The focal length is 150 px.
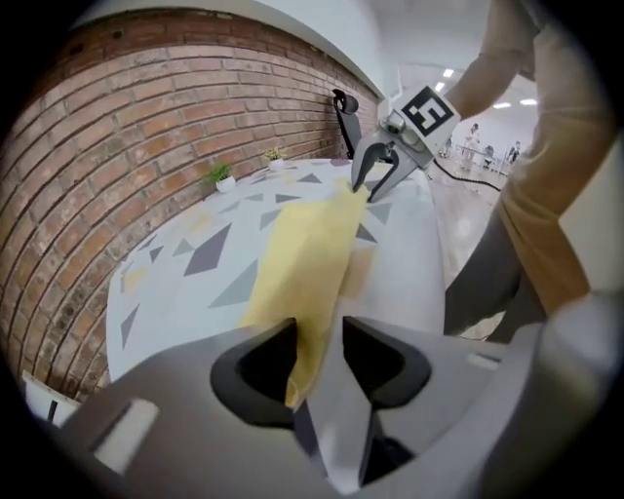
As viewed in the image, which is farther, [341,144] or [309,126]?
[341,144]

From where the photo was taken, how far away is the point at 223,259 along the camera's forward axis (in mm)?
186

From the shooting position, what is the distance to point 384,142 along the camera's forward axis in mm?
189

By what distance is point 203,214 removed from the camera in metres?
0.316

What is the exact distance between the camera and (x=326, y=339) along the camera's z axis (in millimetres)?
105

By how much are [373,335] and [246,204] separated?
34.7 centimetres

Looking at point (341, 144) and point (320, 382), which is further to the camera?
point (341, 144)

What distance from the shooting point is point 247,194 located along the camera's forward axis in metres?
0.366

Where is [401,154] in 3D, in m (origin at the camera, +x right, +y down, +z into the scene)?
(0.135, -0.145, 0.186)

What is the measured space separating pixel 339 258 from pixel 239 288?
118 millimetres

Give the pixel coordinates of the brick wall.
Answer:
(147, 107)

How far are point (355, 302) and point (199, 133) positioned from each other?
0.593m

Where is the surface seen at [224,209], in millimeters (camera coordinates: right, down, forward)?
(-218, -94, 318)

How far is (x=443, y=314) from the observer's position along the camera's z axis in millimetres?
104

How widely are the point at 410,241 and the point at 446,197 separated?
250.6cm

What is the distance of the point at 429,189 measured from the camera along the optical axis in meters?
0.284

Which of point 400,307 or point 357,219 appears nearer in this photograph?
point 400,307

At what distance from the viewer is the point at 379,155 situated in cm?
22.3
